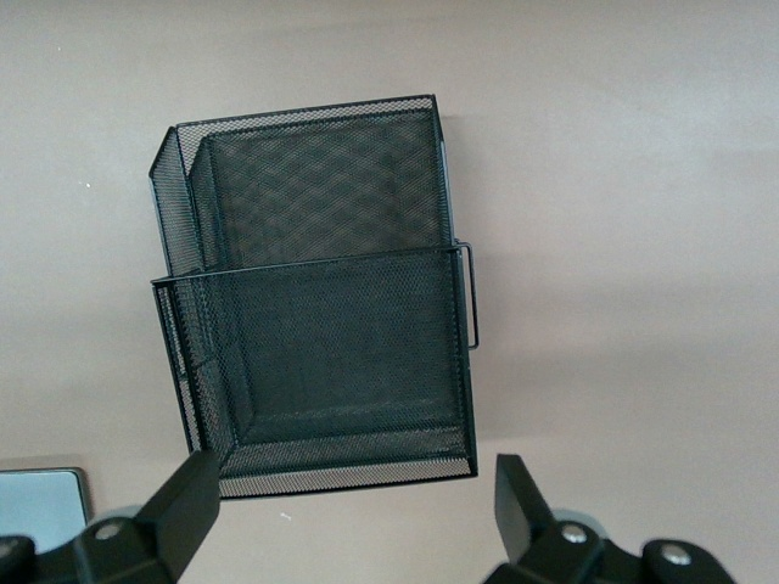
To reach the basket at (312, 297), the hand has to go left.
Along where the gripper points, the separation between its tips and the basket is thirty-six centimetres.
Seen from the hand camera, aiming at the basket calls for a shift up.
